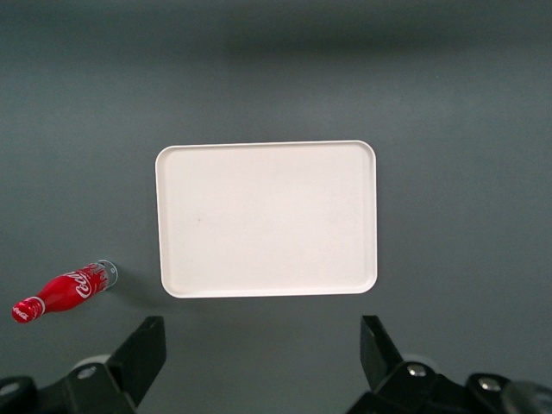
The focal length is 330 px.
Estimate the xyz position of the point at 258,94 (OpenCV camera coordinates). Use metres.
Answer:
(-0.037, -0.196, 0.574)

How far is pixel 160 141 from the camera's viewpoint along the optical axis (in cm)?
57.8

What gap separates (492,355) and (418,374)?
0.662 metres

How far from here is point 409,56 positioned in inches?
22.50

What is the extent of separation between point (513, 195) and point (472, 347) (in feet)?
0.938

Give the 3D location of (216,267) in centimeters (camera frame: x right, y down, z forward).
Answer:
(-11.4, 10.7, 59.2)

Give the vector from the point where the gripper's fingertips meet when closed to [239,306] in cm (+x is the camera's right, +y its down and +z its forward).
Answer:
(-6.3, 12.5, 44.2)

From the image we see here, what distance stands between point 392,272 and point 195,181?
38.5cm

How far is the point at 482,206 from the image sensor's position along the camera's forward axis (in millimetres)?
588

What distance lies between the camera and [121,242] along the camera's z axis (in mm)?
589

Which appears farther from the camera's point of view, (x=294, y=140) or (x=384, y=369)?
(x=294, y=140)

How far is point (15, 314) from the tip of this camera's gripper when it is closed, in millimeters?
423

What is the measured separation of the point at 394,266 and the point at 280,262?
20.4 cm

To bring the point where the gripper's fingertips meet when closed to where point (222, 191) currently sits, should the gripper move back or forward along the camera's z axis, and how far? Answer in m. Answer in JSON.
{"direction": "forward", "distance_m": 0.429}

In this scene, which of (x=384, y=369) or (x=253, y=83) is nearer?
(x=384, y=369)

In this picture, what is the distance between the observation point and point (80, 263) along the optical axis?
1.940ft

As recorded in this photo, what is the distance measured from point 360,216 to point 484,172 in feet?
0.770

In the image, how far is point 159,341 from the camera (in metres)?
0.140

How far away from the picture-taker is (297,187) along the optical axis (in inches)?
22.99

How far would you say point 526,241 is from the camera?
59.3cm

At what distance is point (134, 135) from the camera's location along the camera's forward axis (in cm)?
57.7

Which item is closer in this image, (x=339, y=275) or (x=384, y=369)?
(x=384, y=369)

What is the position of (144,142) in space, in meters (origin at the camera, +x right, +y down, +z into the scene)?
(-0.236, -0.113, 0.578)

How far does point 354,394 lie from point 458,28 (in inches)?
26.67

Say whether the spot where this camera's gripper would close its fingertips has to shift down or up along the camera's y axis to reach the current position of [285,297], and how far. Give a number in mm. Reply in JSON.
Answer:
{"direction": "down", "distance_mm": 107}
